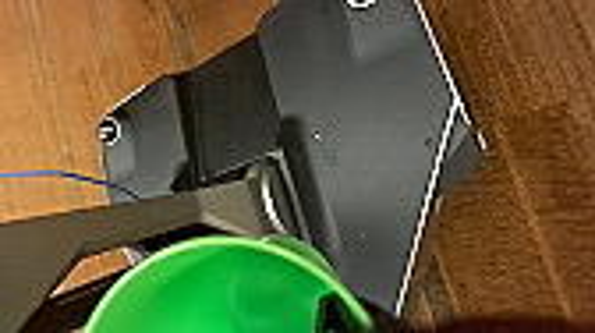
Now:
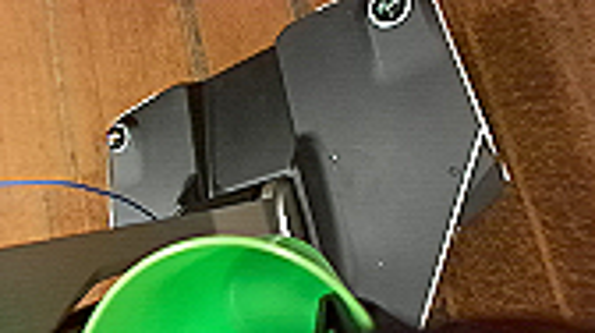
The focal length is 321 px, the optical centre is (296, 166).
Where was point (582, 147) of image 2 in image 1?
out of view
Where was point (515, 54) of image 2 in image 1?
[549, 160]
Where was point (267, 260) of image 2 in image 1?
moved
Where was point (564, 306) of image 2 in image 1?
out of view
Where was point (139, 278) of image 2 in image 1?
on the gripper
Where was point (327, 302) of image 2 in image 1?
on the gripper
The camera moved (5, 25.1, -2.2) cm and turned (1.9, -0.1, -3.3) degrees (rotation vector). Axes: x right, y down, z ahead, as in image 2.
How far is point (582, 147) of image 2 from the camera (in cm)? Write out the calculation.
Match in image 1: out of view, so can't triangulate
Depth ≈ 57.6 cm
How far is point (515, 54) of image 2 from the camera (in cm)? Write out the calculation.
Match in image 1: (549, 160)
Lens distortion: small
With the camera's turn undone = (549, 160) rotated by (-1.9, 0.1, 3.3) degrees = (550, 185)
Disparity in y = 185 - 54 = 131 px
Pixels from centre = 185 - 166 = 19 px
Depth = (focal length * move down - pixels from centre * move ahead) / disparity = (321 * 25.1 - 19 * (-2.2)) / 131 = (8057.1 - (-41.8)) / 131 = 8098.9 / 131 = 61.8 cm
